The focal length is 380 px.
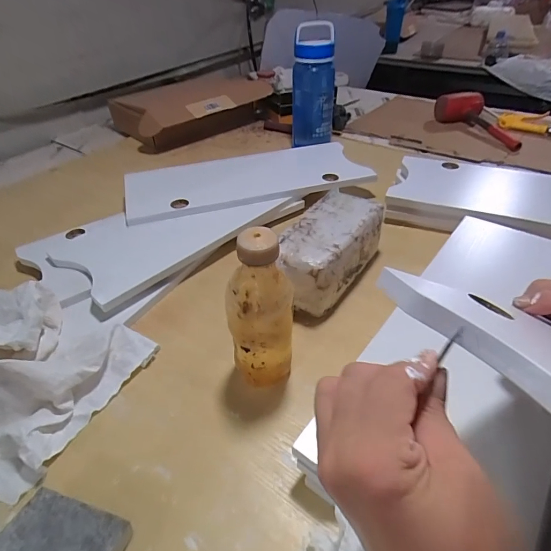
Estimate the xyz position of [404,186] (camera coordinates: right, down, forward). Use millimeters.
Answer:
(264, -182, 772)

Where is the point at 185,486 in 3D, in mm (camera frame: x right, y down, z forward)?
(-90, 212, 380)

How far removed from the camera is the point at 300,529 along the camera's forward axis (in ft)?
1.132

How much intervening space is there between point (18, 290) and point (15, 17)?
1.082 metres

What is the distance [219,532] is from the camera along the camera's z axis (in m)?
0.352

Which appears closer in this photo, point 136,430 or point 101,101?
point 136,430

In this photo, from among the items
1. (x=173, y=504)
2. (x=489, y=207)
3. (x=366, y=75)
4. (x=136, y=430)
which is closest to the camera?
(x=173, y=504)

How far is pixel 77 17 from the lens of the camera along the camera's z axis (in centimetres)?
118.7

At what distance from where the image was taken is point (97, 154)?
106.1cm

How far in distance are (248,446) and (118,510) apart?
5.37 inches

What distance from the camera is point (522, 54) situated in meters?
1.813

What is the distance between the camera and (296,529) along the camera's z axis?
13.65 inches

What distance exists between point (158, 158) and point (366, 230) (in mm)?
689

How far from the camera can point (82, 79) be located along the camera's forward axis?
141.7cm

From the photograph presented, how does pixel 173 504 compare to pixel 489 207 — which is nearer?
pixel 173 504

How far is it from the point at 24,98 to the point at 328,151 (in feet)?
3.876

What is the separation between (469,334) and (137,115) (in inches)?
41.80

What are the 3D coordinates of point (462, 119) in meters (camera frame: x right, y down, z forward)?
(0.602, -0.502, 1.216)

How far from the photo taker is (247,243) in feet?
1.125

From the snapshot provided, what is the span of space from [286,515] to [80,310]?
1.306ft

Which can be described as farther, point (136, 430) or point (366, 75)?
point (366, 75)

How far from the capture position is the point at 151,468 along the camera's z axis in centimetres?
39.8

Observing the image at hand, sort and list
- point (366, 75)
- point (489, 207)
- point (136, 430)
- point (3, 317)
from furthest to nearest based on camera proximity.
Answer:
point (366, 75) → point (489, 207) → point (3, 317) → point (136, 430)
